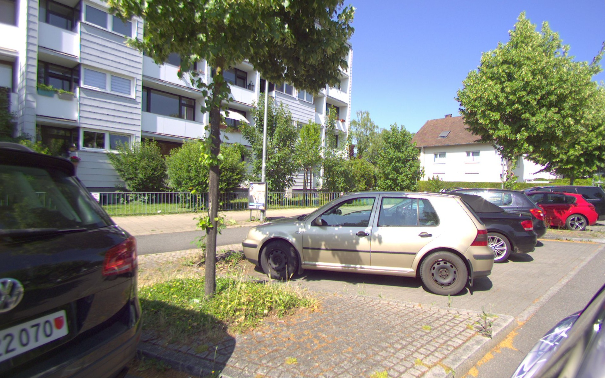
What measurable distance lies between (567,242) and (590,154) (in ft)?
41.8

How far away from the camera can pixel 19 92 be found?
1284 centimetres

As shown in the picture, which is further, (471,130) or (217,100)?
(471,130)

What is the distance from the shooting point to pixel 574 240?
30.1ft

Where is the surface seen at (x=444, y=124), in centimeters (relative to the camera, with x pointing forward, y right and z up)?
(4743, 2221, 881)

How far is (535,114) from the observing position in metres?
9.90

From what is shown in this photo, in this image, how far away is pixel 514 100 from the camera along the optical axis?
1010 centimetres

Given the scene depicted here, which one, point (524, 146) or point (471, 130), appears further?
point (471, 130)

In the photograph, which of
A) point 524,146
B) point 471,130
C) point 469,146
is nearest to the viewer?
point 524,146

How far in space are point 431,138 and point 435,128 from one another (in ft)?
10.3

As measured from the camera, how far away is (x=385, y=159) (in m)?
28.1

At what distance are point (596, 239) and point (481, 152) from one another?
3495 centimetres

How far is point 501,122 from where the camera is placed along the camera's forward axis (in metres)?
10.2

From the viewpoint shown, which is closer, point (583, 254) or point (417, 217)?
point (417, 217)

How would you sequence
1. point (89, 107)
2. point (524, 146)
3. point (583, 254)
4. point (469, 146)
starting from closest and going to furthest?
point (583, 254)
point (524, 146)
point (89, 107)
point (469, 146)

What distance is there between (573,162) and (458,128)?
93.9ft

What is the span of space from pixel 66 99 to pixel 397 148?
917 inches

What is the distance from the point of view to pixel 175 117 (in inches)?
663

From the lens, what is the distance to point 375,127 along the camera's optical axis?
65.2 meters

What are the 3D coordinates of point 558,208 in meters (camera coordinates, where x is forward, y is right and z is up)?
(11.68, 9.69, -0.81)

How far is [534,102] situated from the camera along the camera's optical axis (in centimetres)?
971

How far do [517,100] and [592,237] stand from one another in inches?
176

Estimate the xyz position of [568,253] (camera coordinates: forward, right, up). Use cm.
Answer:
(729, 629, -152)
